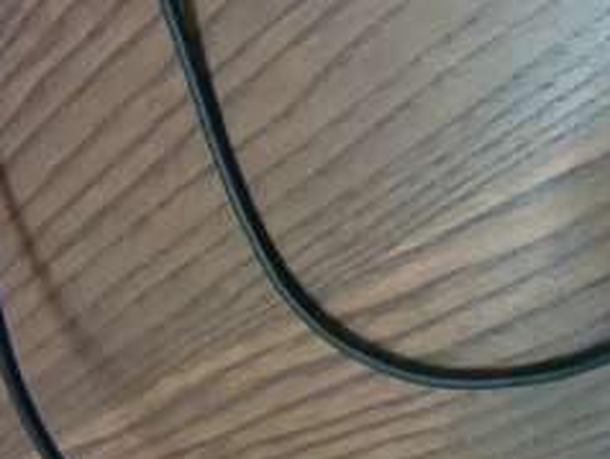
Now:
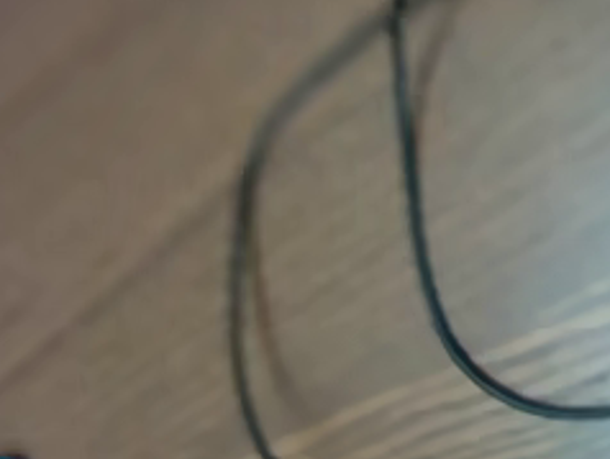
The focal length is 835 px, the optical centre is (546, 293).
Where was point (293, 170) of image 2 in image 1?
[20, 39]
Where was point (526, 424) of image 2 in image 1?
[410, 392]
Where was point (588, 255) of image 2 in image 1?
[465, 150]
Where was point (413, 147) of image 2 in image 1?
out of view
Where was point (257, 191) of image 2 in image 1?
out of view
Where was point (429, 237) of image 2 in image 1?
[232, 133]
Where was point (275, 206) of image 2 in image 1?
[9, 96]
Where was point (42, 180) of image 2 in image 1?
out of view
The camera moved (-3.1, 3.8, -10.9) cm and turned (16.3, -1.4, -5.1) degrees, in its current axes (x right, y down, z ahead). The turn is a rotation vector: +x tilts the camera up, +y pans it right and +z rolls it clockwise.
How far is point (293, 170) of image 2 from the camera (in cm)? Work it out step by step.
Same point in image 1: (20, 39)
Lens distortion: too large to triangulate
Depth ≈ 36.1 cm
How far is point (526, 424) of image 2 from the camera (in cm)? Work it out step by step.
Same point in image 1: (410, 392)
Lens distortion: small
With the camera's turn undone = (410, 392) rotated by (-16.3, 1.4, 5.1) degrees = (401, 634)
Disparity in y = 634 - 424 = 210 px
Pixels from centre = 634 - 293 = 341 px
Depth = (focal length × move down - pixels from centre × move ahead) / disparity = (835 × 3.8 - 341 × (-10.9)) / 210 = (3173 - (-3716.9)) / 210 = 6889.9 / 210 = 32.8 cm
